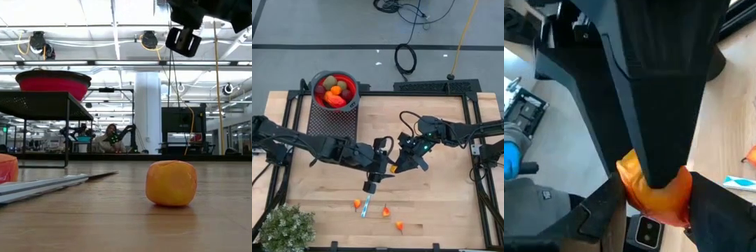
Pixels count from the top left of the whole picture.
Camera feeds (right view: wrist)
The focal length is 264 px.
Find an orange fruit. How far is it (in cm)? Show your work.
Pixel: (654, 196)
Edges: (620, 178), (689, 199)
Size in pixels = sqrt((689 - 620)^2 + (199 - 178)^2) = 72 px
Real size ≈ 2.6 cm
Distance from the camera = focal length * real size / size in pixels = 264 * 2.6 / 72 = 9.5 cm
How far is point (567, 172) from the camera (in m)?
3.38
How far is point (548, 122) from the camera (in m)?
4.63
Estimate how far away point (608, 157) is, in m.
0.12
